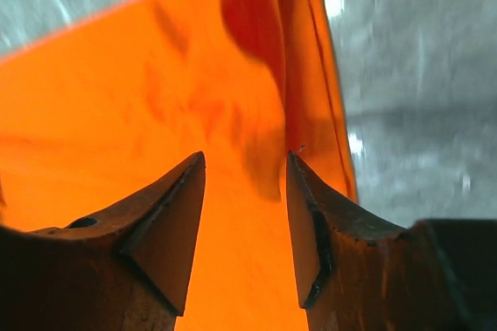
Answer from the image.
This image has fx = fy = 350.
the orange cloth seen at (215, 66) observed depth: 19.9 centimeters
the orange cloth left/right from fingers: left: 1.9 centimeters
